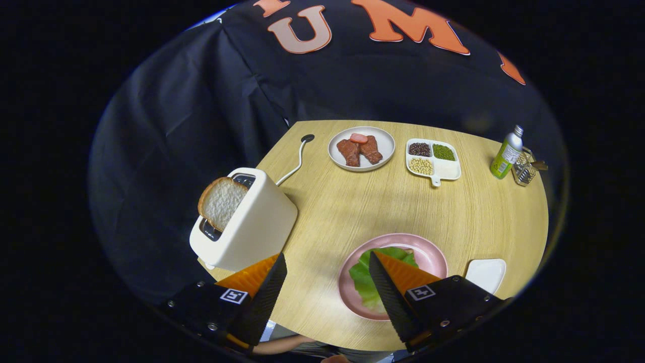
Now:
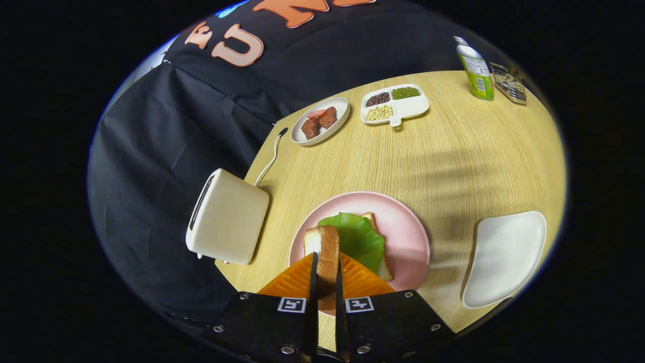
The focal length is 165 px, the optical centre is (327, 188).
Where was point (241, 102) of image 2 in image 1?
[264, 87]
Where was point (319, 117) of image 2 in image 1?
[361, 143]
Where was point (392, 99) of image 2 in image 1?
[433, 155]
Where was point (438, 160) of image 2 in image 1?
[455, 220]
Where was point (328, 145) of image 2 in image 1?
[369, 177]
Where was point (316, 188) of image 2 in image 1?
[357, 217]
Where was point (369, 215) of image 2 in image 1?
[410, 250]
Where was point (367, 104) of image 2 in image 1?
[410, 150]
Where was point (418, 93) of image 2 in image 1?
[454, 157]
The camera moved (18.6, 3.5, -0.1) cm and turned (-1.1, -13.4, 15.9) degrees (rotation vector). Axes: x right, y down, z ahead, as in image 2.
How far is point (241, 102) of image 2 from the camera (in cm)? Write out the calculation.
In image 1: (264, 87)
Lens distortion: too large to triangulate
Estimated depth: about 78.3 cm
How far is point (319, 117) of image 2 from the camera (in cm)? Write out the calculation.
In image 1: (361, 143)
Lens distortion: too large to triangulate
Estimated depth: about 43.9 cm
